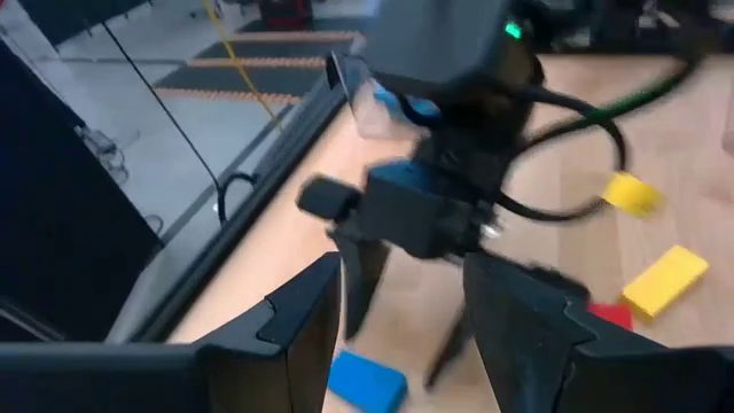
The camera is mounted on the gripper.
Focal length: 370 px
For the blue block seen at (x=371, y=384) and the yellow block seen at (x=679, y=269), the object closer to the fingertips of the gripper is the blue block.
In image terms, the vertical direction the blue block seen at (x=371, y=384) must move to reach the red block seen at (x=621, y=310) is up.
Moving the red block seen at (x=621, y=310) over to the blue block seen at (x=371, y=384) requires a horizontal shift in the frame to the left.
